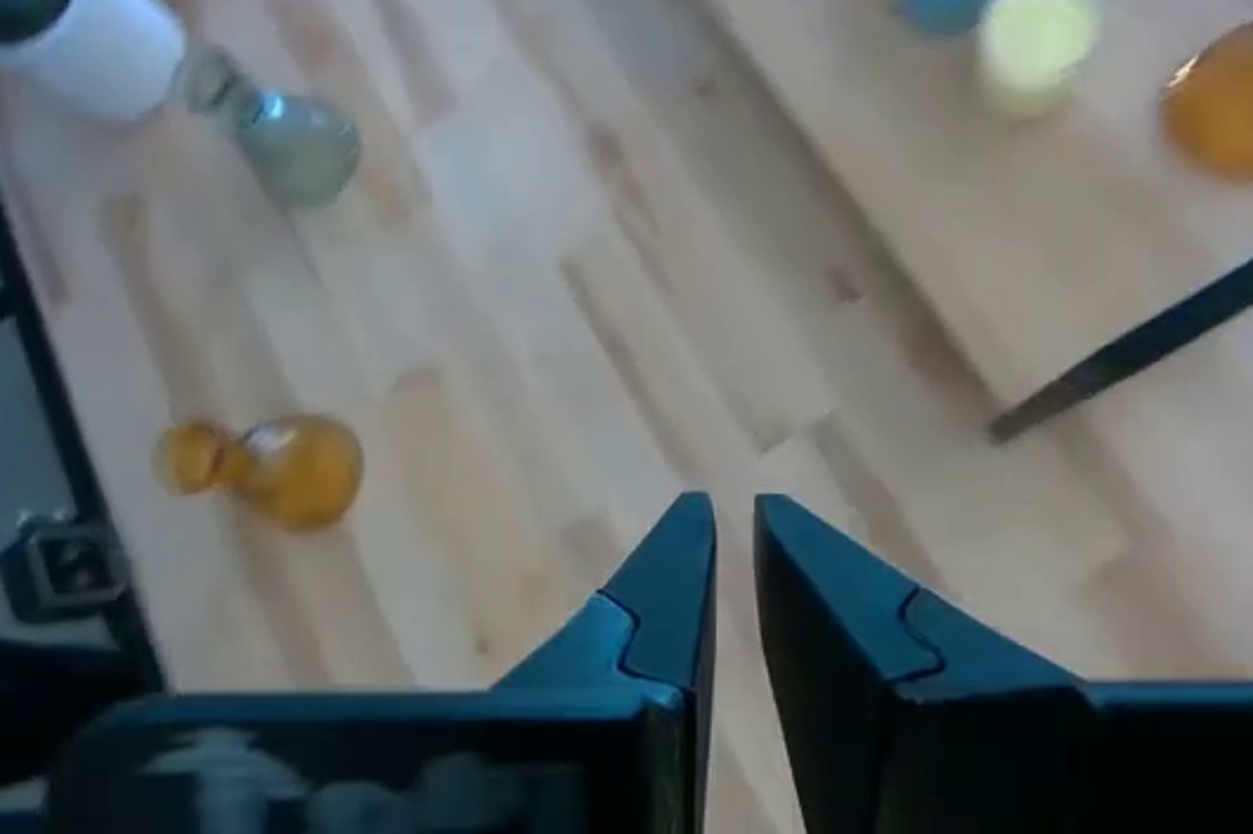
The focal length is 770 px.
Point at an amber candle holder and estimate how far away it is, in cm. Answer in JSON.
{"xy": [287, 466], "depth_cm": 41.1}
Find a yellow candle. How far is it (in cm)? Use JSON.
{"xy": [1039, 31], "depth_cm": 32.7}
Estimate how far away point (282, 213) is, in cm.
48.8
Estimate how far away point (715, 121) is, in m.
0.439
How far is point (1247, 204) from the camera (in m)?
0.331
